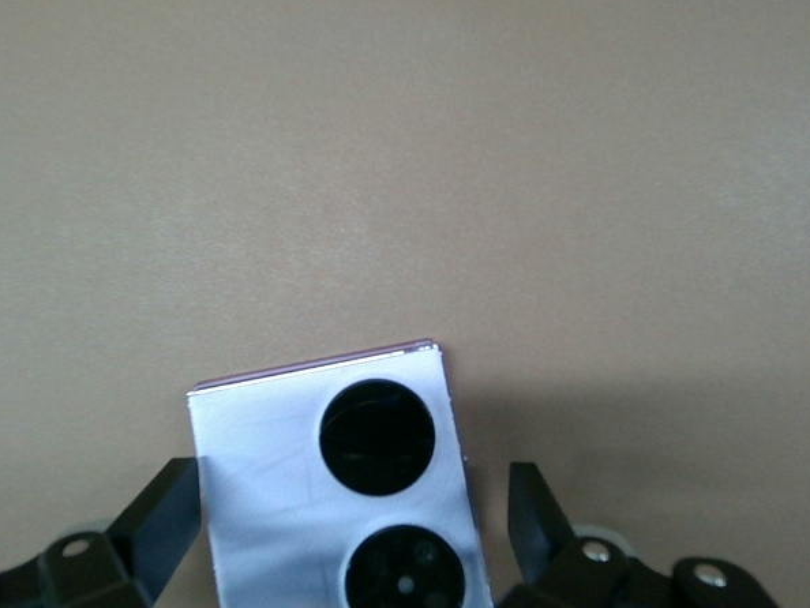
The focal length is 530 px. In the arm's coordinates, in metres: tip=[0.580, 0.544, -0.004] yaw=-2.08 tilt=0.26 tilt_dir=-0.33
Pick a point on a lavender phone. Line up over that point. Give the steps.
Lavender phone: pixel (342, 465)
Where the gripper would land: (358, 474)
Gap right in the picture ≈ -0.002 m
Gap up in the picture ≈ 0.007 m
Picture right, in the arm's axes = (cos(yaw), sin(yaw)) = (cos(-2.08), sin(-2.08)) = (-0.487, -0.873)
Picture up, in the arm's axes = (-sin(yaw), cos(yaw)) = (0.873, -0.487)
Move = gap right × picture right + gap up × picture up = -0.002 × (-0.487, -0.873) + 0.007 × (0.873, -0.487) = (0.007, -0.002) m
New position = tip + move = (0.580, 0.544) + (0.007, -0.002) = (0.587, 0.542) m
Distance to move = √(0.007² + (-0.002)²) = 0.007 m
Lined up already (within 0.02 m)? 0.007 < 0.02, so yes
